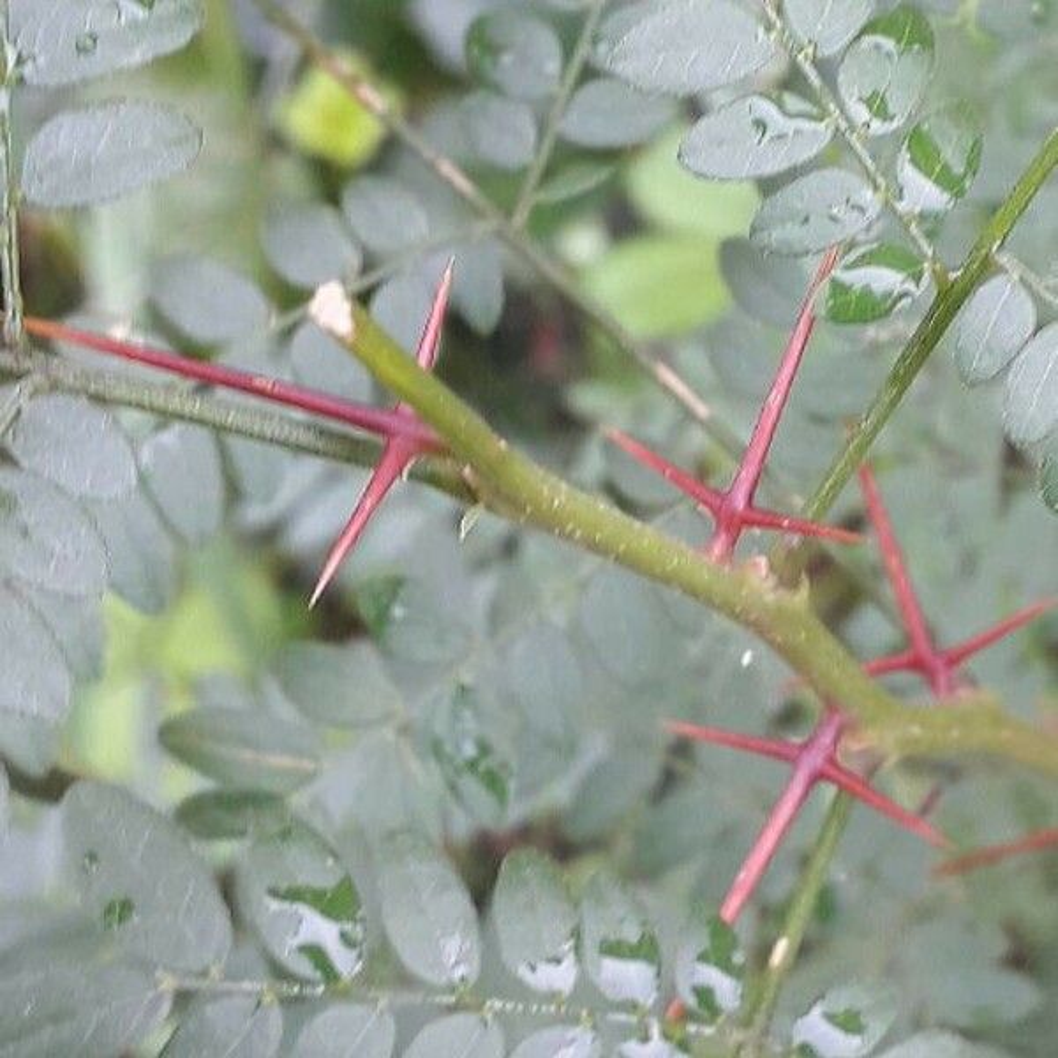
Q: Of the red thorn located at (x=240, y=383) and pixel (x=464, y=732), which sits deeper in the scene?
A: pixel (x=464, y=732)
Q: Estimate the depth separation of pixel (x=528, y=115) relative to the small oval leaflet located at (x=141, y=879). In m, please.
A: 0.086 metres
Q: Okay, how far behind pixel (x=983, y=275) does pixel (x=841, y=385) sit (m)?
A: 0.092 metres
